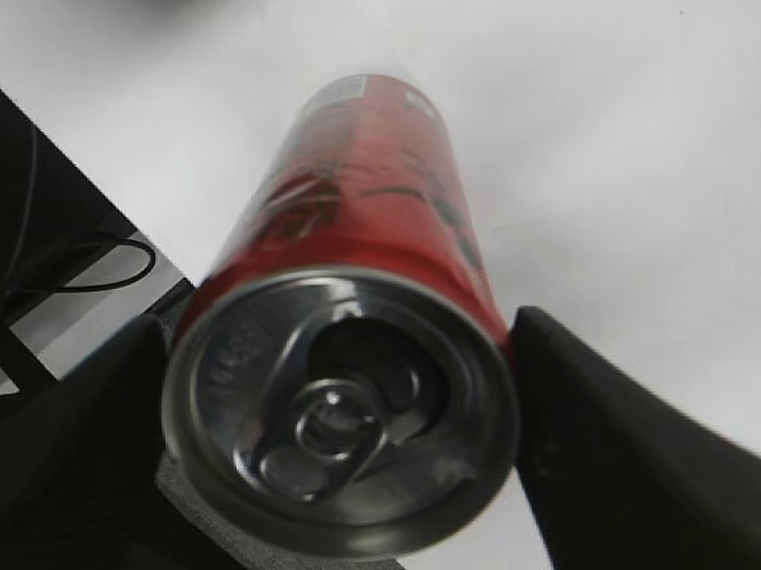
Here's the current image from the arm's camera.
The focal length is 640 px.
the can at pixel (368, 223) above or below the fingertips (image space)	above
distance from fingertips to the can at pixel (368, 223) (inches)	1.3
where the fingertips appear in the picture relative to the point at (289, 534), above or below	above
